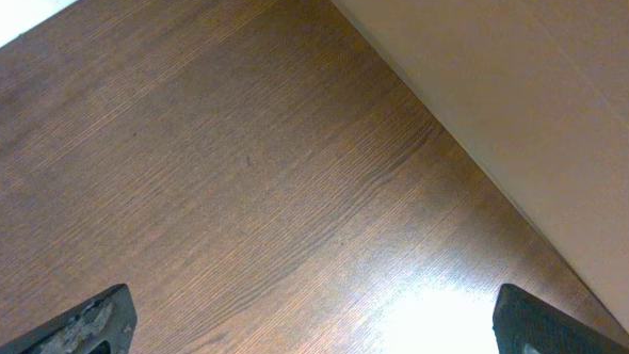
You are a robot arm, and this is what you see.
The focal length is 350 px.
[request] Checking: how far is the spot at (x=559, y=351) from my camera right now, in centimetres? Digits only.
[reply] 7
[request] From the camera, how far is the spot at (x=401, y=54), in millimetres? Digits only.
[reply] 435
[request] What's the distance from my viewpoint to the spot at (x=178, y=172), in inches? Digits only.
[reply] 16
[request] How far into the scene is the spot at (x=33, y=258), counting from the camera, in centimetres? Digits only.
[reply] 37
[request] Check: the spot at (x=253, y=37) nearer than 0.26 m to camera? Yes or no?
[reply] No
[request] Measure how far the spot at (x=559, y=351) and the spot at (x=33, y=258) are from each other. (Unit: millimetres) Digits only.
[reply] 471
